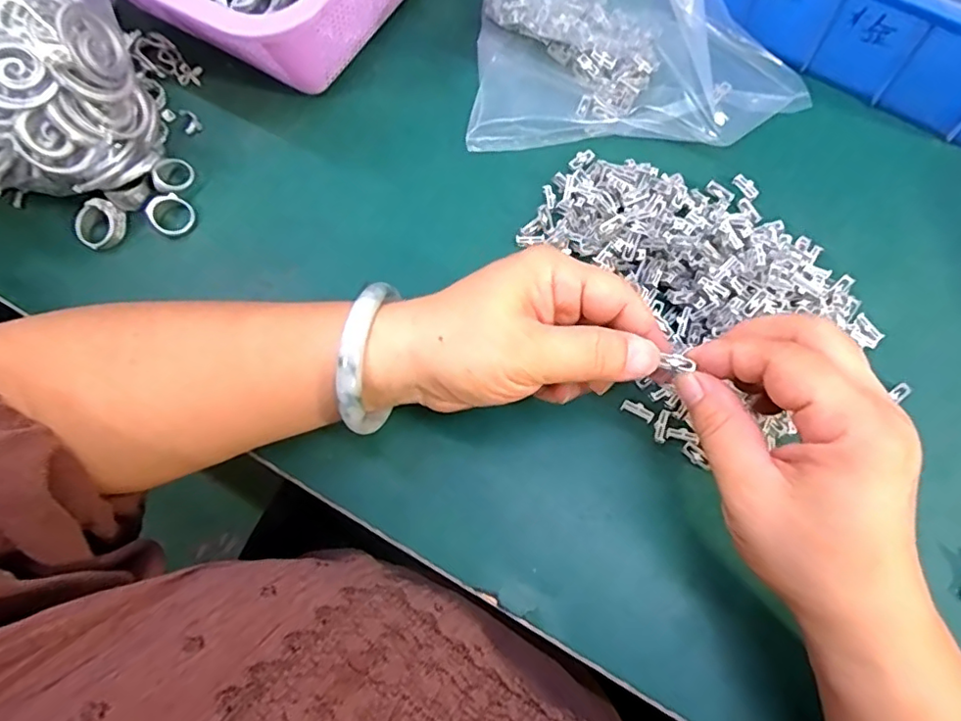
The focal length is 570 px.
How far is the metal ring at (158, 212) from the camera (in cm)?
34.2
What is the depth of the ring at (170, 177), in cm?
34.4
